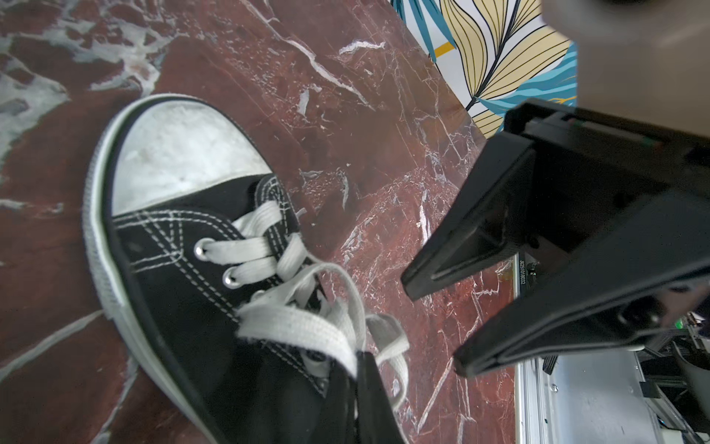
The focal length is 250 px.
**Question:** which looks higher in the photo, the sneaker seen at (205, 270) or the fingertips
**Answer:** The sneaker seen at (205, 270).

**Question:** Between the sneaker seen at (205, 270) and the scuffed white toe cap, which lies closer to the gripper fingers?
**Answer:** The sneaker.

